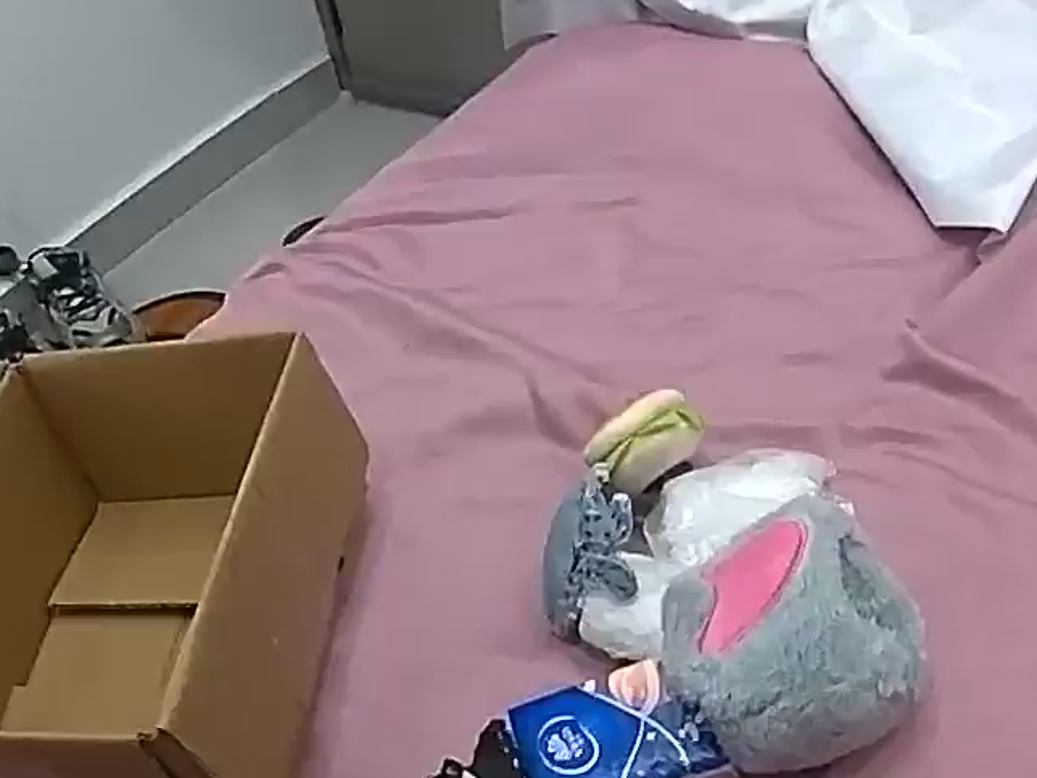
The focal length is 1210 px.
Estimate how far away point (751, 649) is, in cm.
36.4
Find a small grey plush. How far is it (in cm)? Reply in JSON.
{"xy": [823, 672], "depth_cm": 35.6}
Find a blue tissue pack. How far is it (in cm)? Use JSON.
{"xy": [599, 759], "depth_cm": 39.8}
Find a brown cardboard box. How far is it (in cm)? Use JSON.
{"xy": [107, 612], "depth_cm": 52.8}
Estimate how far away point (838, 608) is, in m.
0.359
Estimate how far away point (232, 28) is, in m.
1.653
